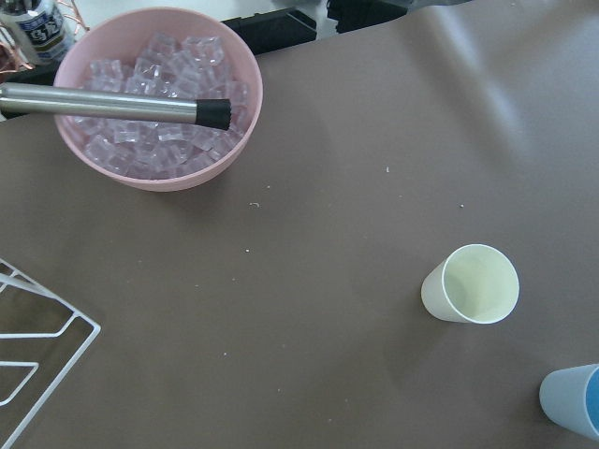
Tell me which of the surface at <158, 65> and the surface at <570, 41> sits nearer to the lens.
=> surface at <158, 65>
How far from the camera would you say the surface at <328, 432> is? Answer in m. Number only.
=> 0.435
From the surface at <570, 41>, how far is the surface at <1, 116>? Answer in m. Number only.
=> 0.751
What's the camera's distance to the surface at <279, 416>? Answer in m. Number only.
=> 0.434
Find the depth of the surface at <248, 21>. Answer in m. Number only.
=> 0.517
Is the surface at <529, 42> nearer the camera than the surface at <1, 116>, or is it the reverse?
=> surface at <1, 116>
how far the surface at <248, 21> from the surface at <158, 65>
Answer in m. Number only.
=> 0.124
